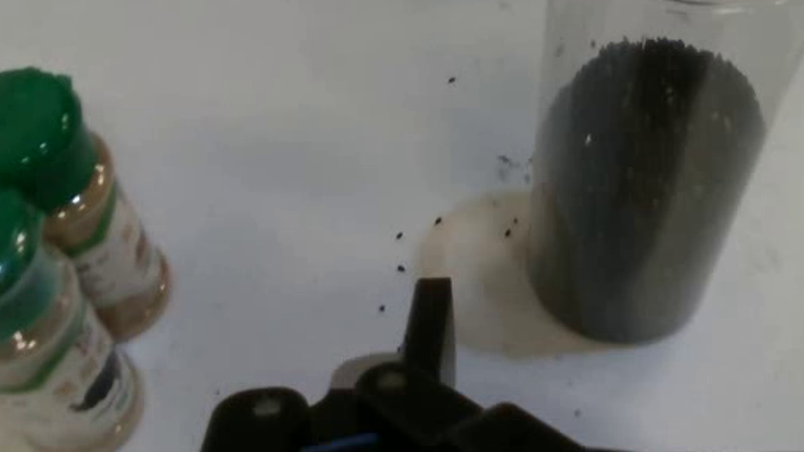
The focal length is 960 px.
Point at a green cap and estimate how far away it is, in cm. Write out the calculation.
Location: (16, 275)
Opposite edges: (17, 194), (17, 330)
Size in the image = 330 - 194 = 136 px
Real size ≈ 3.5 cm
Distance from the camera = focal length × real size / size in the image = 960 × 3.5 / 136 = 24.7 cm
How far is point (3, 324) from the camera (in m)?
0.246
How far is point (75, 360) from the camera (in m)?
0.275
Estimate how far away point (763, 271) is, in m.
0.351
